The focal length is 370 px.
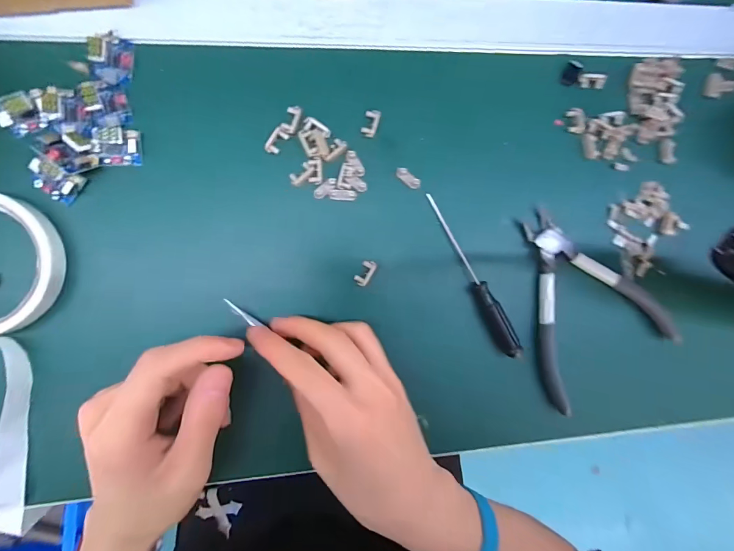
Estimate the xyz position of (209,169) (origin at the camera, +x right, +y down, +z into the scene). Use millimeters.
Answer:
(-127, -86, 297)

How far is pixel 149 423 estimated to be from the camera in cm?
18.2

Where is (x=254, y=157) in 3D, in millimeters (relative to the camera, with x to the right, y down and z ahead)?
(-95, -99, 310)

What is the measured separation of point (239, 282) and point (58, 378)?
13.9cm

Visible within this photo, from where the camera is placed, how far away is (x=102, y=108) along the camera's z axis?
0.24 meters

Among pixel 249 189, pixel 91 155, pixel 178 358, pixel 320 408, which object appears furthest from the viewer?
pixel 249 189

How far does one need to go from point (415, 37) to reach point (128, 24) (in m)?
0.20

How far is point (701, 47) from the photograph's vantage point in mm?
304

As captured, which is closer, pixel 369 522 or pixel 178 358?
pixel 178 358

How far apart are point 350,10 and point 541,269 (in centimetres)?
24.0

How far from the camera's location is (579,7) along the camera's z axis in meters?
0.29

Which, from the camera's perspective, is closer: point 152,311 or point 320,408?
point 320,408

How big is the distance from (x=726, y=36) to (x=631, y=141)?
0.13m

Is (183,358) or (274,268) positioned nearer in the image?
(183,358)

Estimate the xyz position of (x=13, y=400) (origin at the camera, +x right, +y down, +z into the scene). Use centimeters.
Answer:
(-21.7, 7.6, 22.5)

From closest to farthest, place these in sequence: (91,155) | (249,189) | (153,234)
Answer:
(91,155) < (153,234) < (249,189)

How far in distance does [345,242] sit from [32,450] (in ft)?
0.88

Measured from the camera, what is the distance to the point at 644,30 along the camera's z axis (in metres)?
0.30

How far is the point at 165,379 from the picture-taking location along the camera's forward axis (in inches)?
7.13

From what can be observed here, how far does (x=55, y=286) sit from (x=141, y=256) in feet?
0.19

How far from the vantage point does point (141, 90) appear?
25.0 cm

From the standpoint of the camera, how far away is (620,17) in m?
0.30

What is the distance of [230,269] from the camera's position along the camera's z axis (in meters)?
0.32
